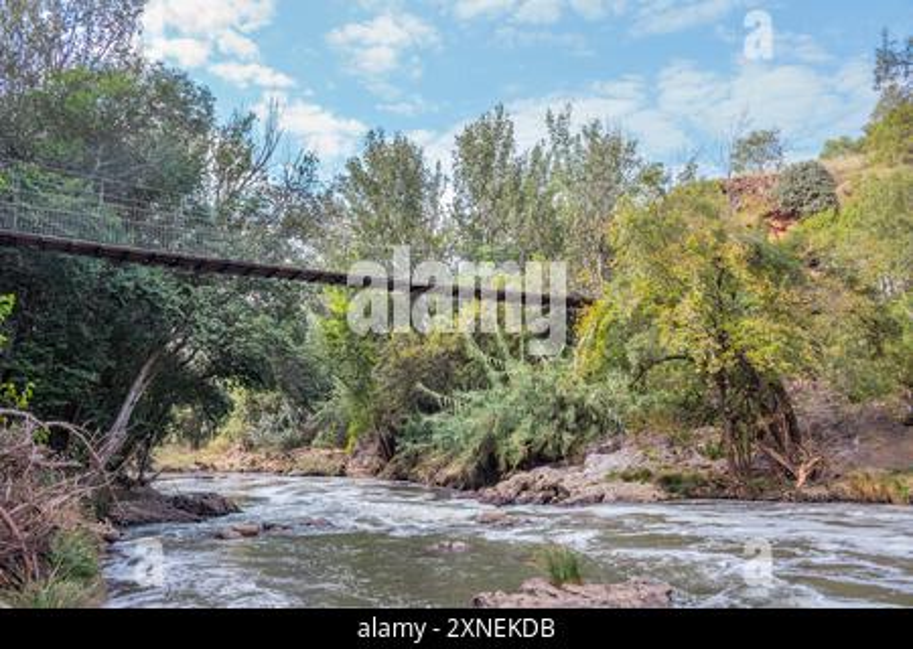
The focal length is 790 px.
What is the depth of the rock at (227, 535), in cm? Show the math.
Edge pixels: (214, 536), (241, 533)
True size ≈ 37.8 cm
Size in the image = √((241 - 214)² + (536 - 533)²) = 27 px
Depth = focal length × true size / size in the image = 790 × 37.8 / 27 = 1106.0 cm
